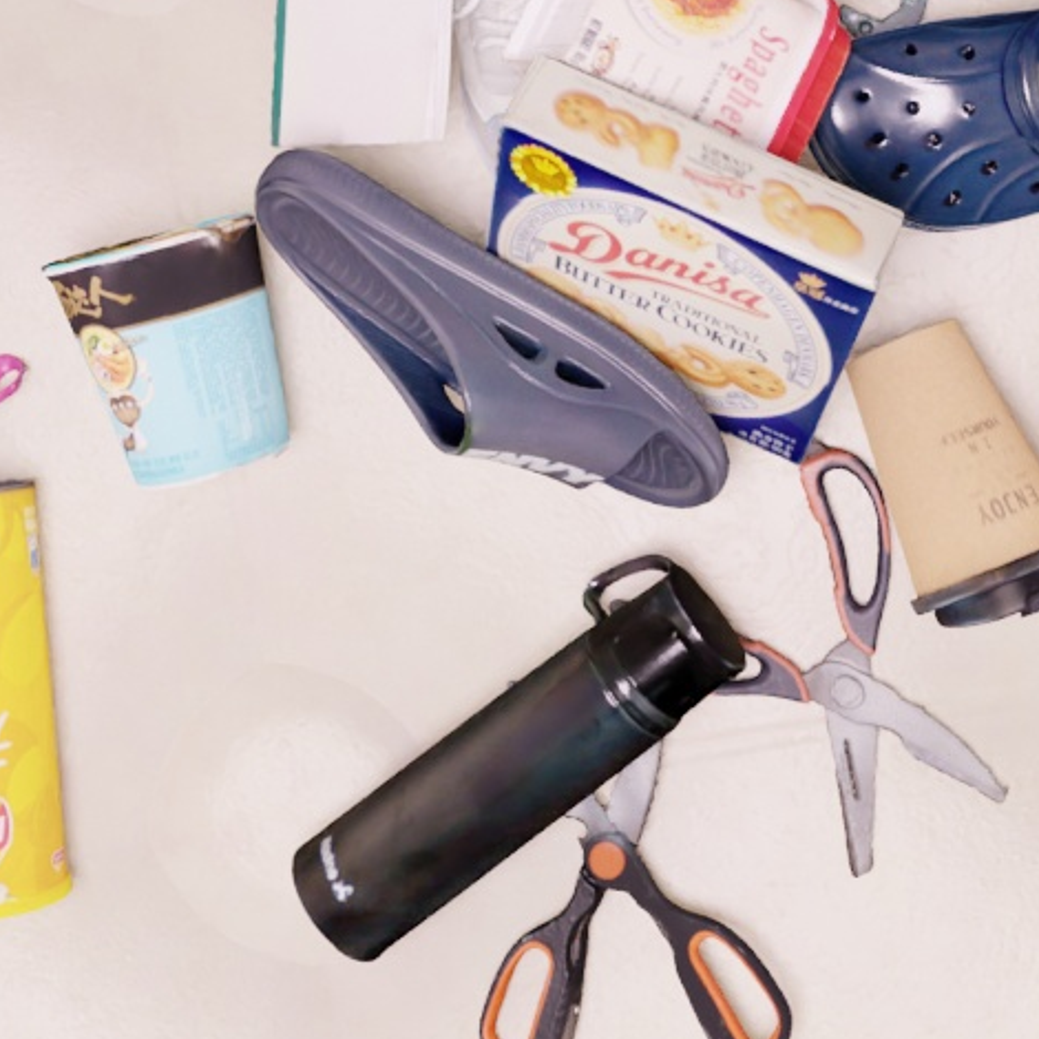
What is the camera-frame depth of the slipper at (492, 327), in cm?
97.1
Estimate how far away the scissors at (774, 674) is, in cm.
102.0
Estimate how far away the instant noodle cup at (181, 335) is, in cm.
100.4
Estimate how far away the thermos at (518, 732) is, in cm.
100.3
